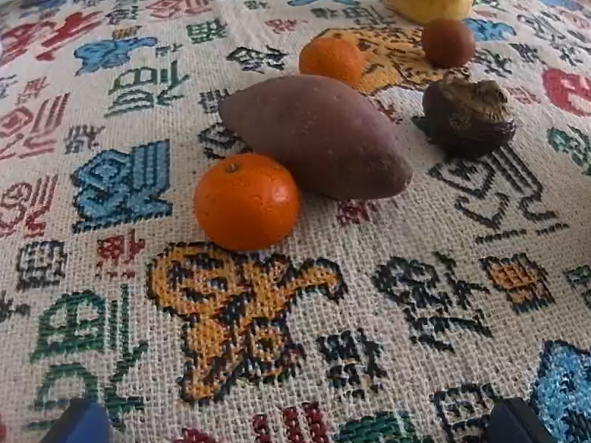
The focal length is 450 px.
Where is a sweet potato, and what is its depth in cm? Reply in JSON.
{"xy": [317, 135], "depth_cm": 14.0}
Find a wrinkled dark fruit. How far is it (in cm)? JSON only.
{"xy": [468, 113], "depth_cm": 16.6}
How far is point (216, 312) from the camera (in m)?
0.134
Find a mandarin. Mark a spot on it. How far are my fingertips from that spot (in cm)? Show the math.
Where the fingertips would meet: pixel (295, 392), depth ≈ 13.1 cm
Mandarin: pixel (248, 201), depth ≈ 13.4 cm
Forward = object depth - fingertip depth = 13.4 - 13.1 = 0.3 cm
Right of the fingertips ≈ -1.4 cm
Down from the fingertips ≈ -5.7 cm
Straight-line distance = √(forward² + right² + down²) = √(0.3² + (-1.4)² + (-5.7)²) = 5.9 cm
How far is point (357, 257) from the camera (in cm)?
14.5
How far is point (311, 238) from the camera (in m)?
0.149
